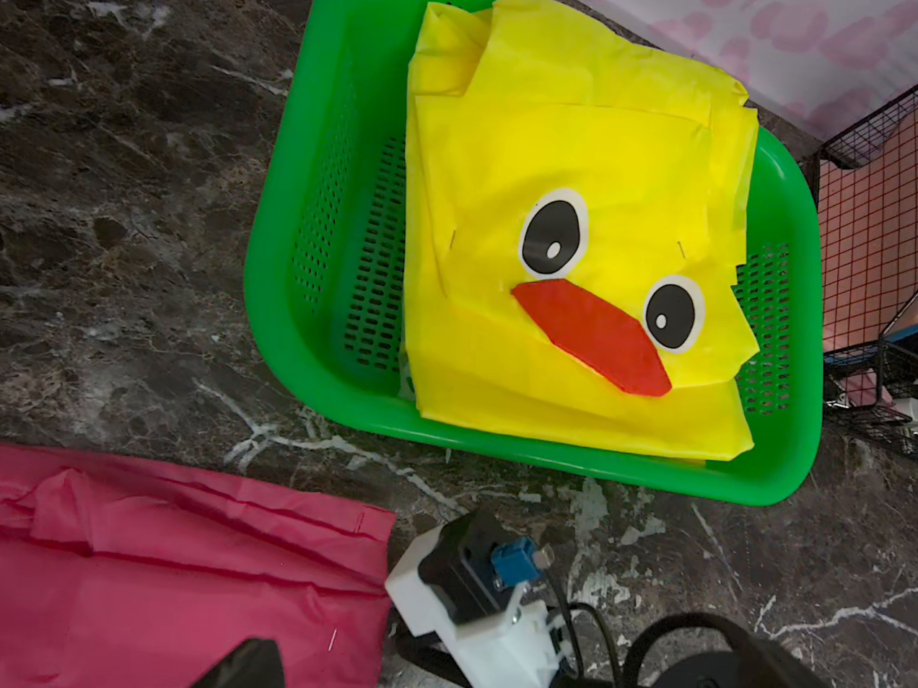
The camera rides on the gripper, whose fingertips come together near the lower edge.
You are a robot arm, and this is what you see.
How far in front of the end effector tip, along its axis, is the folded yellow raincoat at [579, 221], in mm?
Approximately 270 mm.
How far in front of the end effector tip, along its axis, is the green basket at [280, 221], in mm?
Approximately 173 mm.
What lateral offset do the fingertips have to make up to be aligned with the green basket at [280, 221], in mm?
107 mm left.
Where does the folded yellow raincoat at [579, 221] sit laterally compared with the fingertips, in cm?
4.6 cm right.
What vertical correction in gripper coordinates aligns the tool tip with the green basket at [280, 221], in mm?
51 mm up.
